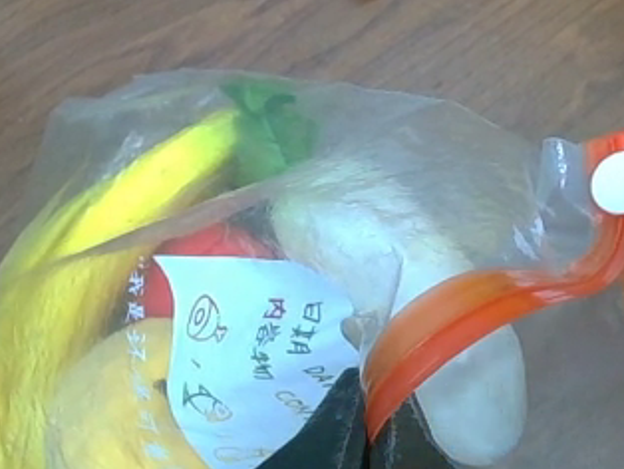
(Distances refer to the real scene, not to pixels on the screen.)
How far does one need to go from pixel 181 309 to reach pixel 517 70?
0.710ft

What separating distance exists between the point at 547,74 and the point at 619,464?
186mm

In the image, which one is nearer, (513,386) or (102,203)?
(513,386)

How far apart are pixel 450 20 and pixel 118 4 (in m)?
0.150

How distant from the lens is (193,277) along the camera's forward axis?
22.9 centimetres

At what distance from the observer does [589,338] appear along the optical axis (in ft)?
1.130

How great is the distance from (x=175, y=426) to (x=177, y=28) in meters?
0.206

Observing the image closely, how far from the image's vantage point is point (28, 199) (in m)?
0.348

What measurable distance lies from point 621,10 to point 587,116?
2.28 inches

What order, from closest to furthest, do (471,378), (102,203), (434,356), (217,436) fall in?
(434,356) < (217,436) < (471,378) < (102,203)

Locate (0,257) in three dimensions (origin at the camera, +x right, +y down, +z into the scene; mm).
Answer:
(-129, 10, 345)

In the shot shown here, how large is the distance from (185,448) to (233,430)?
0.049 feet

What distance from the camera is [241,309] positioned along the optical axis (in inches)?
8.57

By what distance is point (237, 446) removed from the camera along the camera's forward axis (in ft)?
0.680

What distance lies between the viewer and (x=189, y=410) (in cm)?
21.3

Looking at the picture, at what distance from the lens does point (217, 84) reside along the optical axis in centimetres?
34.8

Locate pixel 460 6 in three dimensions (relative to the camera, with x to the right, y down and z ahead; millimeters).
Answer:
(71, -108, 366)

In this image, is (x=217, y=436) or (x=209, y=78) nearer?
(x=217, y=436)

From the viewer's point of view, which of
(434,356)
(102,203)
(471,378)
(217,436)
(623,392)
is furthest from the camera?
(623,392)

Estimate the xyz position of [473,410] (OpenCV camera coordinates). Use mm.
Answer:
(49, 53, 230)

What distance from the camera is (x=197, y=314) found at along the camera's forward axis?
0.221m

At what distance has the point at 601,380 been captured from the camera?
342 millimetres

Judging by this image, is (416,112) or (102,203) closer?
(102,203)
